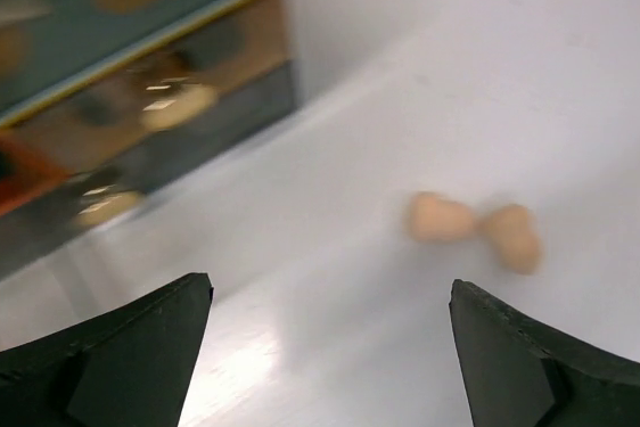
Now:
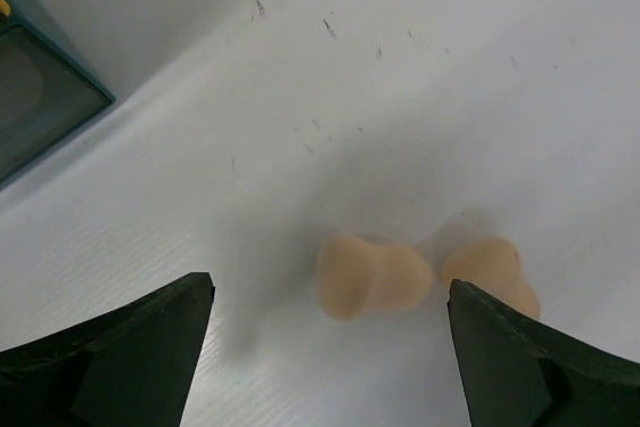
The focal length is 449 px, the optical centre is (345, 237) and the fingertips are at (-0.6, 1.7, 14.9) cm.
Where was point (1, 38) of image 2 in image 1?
[276, 69]
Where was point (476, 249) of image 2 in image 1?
[500, 212]
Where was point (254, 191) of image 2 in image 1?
[371, 168]
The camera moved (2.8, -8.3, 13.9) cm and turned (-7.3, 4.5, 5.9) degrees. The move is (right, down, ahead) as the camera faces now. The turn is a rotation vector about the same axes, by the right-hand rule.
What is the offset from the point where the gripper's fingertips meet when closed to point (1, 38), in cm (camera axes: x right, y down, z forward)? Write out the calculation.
In image 1: (276, 69)
Lens distortion: small
With the camera's turn undone = (276, 69) rotated by (7.3, -4.5, -5.9) degrees = (213, 7)
Disparity in x = 213 − 1 = 212 px
Pixels from centre = 213 − 345 = -132 px
Depth = (focal length × move right − pixels from centre × move ahead) / disparity = (449 × 2.8 − (-132) × 13.9) / 212 = (1257.2 − (-1834.8)) / 212 = 3092 / 212 = 14.6 cm
Right of the camera ≈ -11.3 cm
Down from the camera ≈ -6.6 cm
Offset = (right, down, depth) − fingertips = (-11.3, -6.6, 14.6) − (-0.6, 1.7, 14.9) = (-10.7, -8.3, -0.3) cm
Is that point where the fingertips would close? no
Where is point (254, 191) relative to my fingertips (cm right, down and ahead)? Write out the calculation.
In image 1: (371, 168)
Lens distortion: small
With the camera's turn undone = (371, 168) rotated by (7.3, -4.5, -5.9) degrees = (326, 108)
Disparity in y = 108 − 191 = -83 px
Pixels from centre = 108 − 237 = -129 px
Depth = (focal length × move down − pixels from centre × move ahead) / disparity = (449 × (-8.3) − (-129) × 13.9) / (-83) = (-3726.7 − (-1793.1)) / (-83) = -1933.6 / (-83) = 23.3 cm
Right of the camera = (x − centre x) × depth / focal length = (254 − 345) × 23.3 / 449 = -4.7 cm
Down from the camera = (y − centre y) × depth / focal length = (191 − 237) × 23.3 / 449 = -2.4 cm
Offset = (right, down, depth) − fingertips = (-4.7, -2.4, 23.3) − (-0.6, 1.7, 14.9) = (-4.1, -4.1, 8.4) cm
Is that point where the fingertips would close? no
